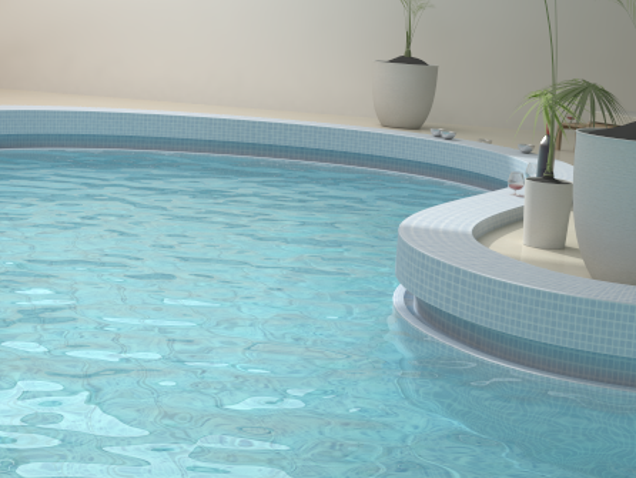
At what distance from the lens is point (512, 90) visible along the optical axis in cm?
1346

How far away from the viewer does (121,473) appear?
3.60 metres

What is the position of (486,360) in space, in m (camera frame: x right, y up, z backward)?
(0.67, -0.48, -5.00)

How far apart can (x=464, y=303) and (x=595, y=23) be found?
8895 millimetres

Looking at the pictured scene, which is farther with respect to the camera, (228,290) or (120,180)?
(120,180)

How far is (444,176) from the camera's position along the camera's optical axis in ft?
35.3

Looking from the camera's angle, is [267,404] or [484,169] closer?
[267,404]

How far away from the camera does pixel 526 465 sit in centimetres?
384

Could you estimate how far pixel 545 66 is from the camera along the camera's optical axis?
43.9ft

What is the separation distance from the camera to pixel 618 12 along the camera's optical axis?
1324 centimetres

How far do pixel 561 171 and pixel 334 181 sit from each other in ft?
6.56

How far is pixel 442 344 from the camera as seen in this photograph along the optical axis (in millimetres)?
5215

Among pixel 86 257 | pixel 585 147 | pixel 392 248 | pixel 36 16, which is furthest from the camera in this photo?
pixel 36 16

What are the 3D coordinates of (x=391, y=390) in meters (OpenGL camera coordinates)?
(0.26, -0.54, -4.53)

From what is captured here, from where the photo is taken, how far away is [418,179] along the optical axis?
35.0 feet

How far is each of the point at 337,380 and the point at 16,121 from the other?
672cm

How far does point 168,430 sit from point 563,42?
33.5ft

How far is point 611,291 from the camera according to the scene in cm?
481

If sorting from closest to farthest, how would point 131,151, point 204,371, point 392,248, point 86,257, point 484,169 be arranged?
1. point 204,371
2. point 86,257
3. point 392,248
4. point 484,169
5. point 131,151

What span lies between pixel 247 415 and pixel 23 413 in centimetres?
70

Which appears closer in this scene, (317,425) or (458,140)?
(317,425)

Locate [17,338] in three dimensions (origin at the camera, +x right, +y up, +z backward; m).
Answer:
(-1.13, -0.37, -4.90)

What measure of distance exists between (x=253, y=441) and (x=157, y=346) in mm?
1112
